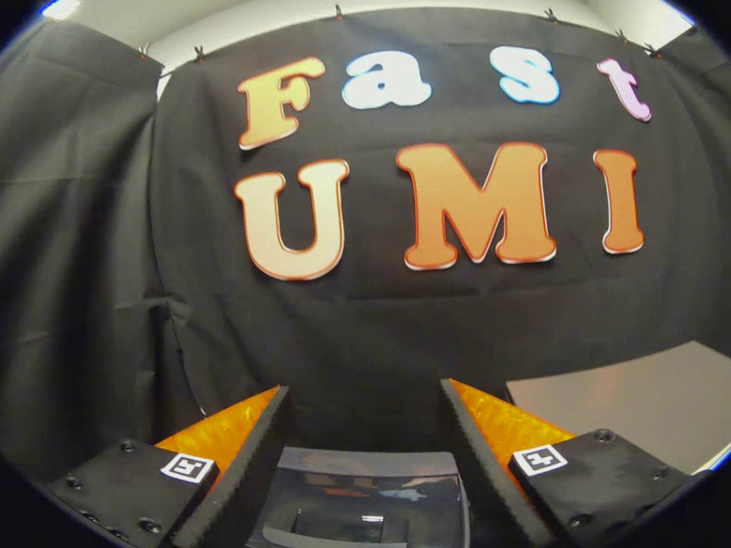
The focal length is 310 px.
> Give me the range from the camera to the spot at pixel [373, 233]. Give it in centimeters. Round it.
approximately 72 cm
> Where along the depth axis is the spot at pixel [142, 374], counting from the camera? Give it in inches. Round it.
approximately 26 in
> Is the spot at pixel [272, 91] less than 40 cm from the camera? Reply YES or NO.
NO
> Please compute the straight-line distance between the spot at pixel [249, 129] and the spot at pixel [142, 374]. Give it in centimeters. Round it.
approximately 90 cm
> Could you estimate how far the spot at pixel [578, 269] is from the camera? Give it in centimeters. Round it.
approximately 62 cm
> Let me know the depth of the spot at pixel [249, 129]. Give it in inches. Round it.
approximately 31 in
